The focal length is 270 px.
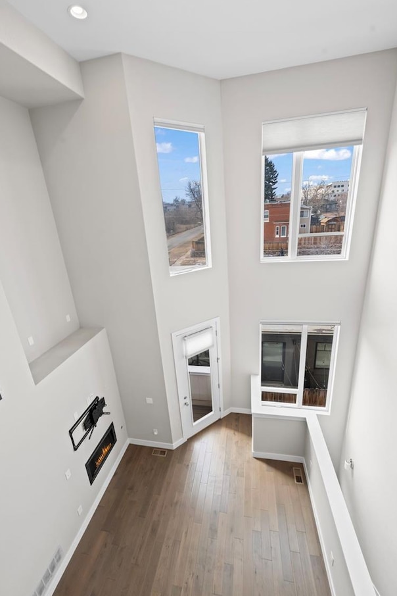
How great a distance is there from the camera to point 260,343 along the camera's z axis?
206 inches

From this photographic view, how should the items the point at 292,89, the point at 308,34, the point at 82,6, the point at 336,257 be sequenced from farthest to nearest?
the point at 336,257, the point at 292,89, the point at 308,34, the point at 82,6

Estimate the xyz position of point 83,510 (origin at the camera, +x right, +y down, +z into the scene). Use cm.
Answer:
(-164, 301, 380)

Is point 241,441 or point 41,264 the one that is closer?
point 41,264

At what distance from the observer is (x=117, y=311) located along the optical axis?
4236mm

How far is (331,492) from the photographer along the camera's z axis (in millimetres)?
3372

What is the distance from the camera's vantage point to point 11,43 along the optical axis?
2.35 metres

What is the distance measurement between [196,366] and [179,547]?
2.51 m

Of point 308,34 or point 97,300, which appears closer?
point 308,34

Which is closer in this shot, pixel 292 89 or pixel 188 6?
pixel 188 6

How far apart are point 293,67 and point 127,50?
2.24 m

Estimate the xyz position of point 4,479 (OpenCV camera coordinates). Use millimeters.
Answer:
(-1846, 1729, 2532)

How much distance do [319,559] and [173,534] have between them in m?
1.89

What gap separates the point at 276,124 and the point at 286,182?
32.7 inches

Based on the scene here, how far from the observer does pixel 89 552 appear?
3.55m

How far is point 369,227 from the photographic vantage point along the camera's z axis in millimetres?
4068

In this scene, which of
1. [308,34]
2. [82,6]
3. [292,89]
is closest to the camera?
[82,6]

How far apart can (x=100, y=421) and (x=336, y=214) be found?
5027 mm

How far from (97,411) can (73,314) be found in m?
1.58

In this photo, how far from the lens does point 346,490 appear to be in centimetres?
456

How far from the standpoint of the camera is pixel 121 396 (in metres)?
4.85

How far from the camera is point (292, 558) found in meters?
3.42

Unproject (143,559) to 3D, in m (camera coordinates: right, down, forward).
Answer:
(-0.71, 3.35, 3.45)
